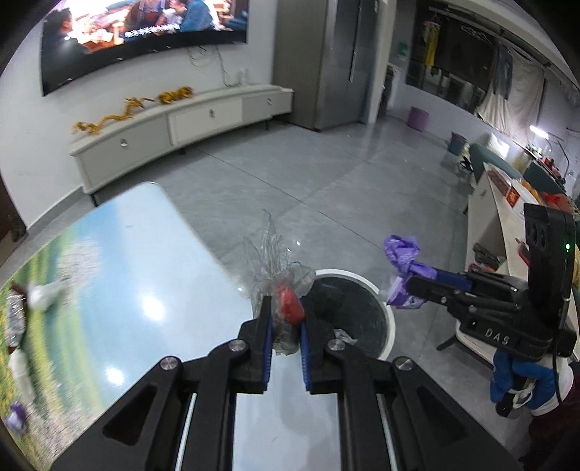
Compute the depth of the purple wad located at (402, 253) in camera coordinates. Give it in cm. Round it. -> The camera is 19 cm from the purple wad located at (402, 253).
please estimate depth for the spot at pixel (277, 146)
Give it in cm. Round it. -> Roughly 155 cm.
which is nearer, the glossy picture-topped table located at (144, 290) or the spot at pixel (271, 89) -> The glossy picture-topped table located at (144, 290) is closest.
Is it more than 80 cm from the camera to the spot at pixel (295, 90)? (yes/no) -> Yes
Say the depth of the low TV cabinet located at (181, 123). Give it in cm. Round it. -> 115 cm.
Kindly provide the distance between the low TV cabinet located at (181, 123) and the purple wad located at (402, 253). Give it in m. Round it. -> Roughly 1.47 m.
